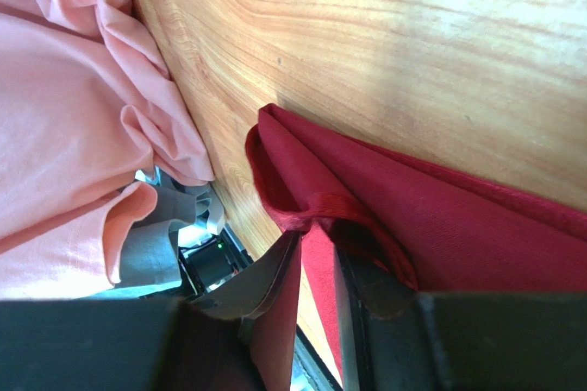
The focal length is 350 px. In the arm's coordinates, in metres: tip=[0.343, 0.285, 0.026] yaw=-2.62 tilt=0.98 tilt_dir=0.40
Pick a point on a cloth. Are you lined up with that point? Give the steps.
Cloth: at (469, 235)
Spot straight below the gripper: (342, 221)
Gap right in the image ≈ 0.056 m
Gap up in the image ≈ 0.054 m (measured in the arm's xy plane; from this camera angle, the point appears below the landing spot)
Image right, in the arm's axes = (cos(yaw), sin(yaw)) = (cos(-2.62), sin(-2.62)) = (-0.867, -0.498)
Image up, in the arm's axes = (-sin(yaw), cos(yaw)) = (0.498, -0.867)
Move = gap right · image right + gap up · image up = 0.056 · (-0.867, -0.498) + 0.054 · (0.498, -0.867) = (-0.022, -0.075) m
Goal = tip + move = (0.343, 0.285) + (-0.022, -0.075) = (0.321, 0.210) m
Length of the move = √((-0.022)² + (-0.075)²) = 0.078 m
Lined up (within 0.02 m)? 0.078 ≥ 0.02, so no
